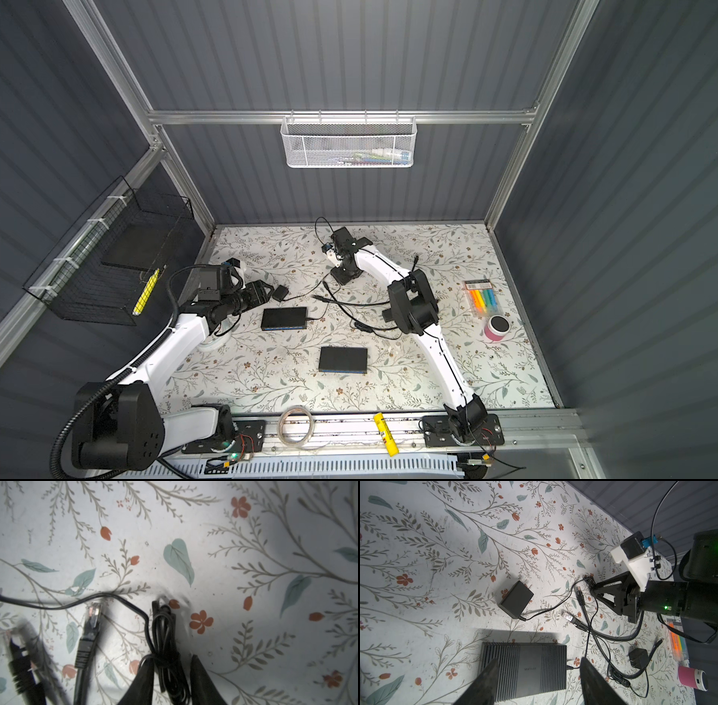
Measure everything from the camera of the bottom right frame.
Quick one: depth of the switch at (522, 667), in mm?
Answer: 185 mm or so.
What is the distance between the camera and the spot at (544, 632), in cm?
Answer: It's about 24.1 cm away.
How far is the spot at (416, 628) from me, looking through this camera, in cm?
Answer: I'd say 15.7 cm.
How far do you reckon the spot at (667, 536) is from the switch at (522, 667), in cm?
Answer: roughly 76.9 cm
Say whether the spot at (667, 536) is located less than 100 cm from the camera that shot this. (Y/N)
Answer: Y
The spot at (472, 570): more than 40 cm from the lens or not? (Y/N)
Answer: N
